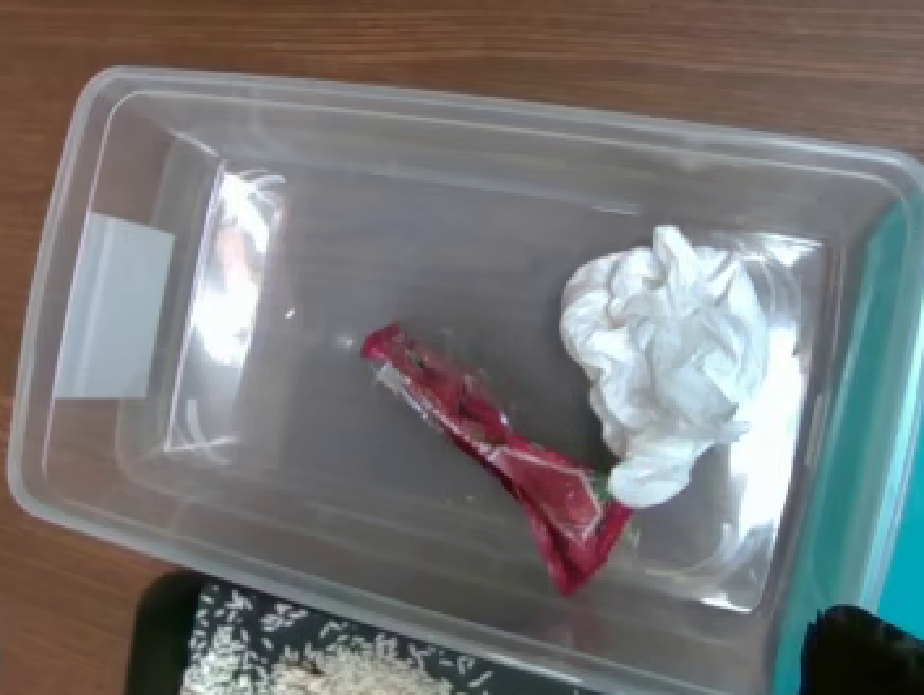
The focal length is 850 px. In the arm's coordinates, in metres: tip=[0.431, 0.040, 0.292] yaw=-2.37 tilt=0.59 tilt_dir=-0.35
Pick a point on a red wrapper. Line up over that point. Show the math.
Red wrapper: pixel (575, 518)
Going straight down, the gripper lands at: (577, 466)
Offset right in the image ≈ -0.001 m
Offset up in the image ≈ -0.023 m
Image right, in the arm's axes = (cos(yaw), sin(yaw)) = (cos(-2.37), sin(-2.37)) = (-0.717, -0.697)
Image up, in the arm's axes = (-sin(yaw), cos(yaw)) = (0.697, -0.717)
Move = offset right × image right + offset up × image up = -0.001 × (-0.717, -0.697) + (-0.023) × (0.697, -0.717) = (-0.015, 0.017) m
Goal = tip + move = (0.431, 0.040) + (-0.015, 0.017) = (0.416, 0.057) m
Length of the move = √((-0.015)² + 0.017²) = 0.023 m
Lined up before the move (within 0.02 m)? 0.023 ≥ 0.02, so no
